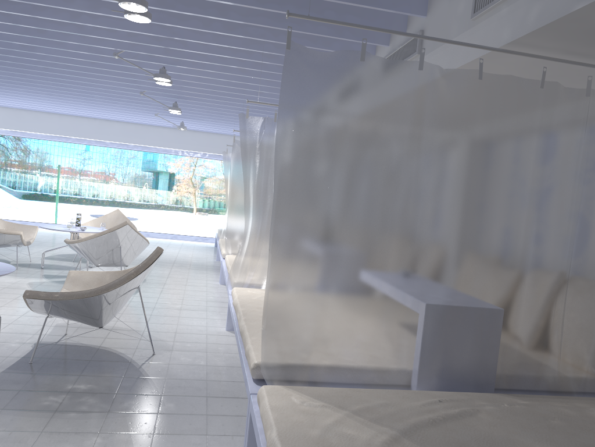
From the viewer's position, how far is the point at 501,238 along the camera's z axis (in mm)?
2472

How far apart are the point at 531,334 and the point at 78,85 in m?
6.84

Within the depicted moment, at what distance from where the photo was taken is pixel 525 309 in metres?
2.51

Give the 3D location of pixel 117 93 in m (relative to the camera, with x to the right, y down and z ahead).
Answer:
(-2.68, -1.93, 7.69)

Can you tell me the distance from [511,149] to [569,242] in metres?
0.55

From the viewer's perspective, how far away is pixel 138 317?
4.56 metres

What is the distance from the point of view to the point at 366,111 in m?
2.32

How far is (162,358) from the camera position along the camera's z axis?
3.54 m

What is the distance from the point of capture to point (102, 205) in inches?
504

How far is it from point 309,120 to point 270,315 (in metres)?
0.88

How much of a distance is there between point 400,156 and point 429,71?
0.41m

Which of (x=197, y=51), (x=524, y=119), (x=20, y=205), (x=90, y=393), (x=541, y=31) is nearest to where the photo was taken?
(x=541, y=31)

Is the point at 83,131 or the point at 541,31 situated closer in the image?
the point at 541,31

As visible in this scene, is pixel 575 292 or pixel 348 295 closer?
pixel 348 295

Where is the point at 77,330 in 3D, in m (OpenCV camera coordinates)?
(-1.70, 0.83, 3.99)

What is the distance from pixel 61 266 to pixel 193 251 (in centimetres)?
323

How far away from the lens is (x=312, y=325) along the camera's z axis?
2.32 metres

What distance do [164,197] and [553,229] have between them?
1153 centimetres

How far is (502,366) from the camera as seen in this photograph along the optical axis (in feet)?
8.33

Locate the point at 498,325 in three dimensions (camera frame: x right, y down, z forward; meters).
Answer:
(0.98, 0.49, 2.51)

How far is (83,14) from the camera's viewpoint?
14.1 feet

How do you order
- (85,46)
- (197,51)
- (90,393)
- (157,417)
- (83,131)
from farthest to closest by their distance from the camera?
(83,131) → (85,46) → (197,51) → (90,393) → (157,417)

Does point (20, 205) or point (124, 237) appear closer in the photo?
point (124, 237)
